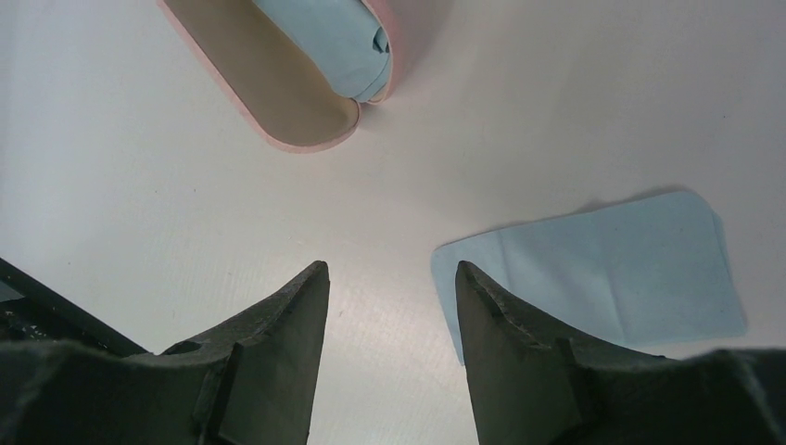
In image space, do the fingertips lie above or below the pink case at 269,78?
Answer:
below
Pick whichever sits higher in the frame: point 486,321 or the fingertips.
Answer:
the fingertips
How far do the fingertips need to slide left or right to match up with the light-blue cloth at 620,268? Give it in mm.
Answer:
right: 110
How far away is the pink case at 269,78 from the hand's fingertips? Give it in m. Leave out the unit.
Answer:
0.131
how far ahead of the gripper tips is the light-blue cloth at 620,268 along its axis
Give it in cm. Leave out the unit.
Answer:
2.1
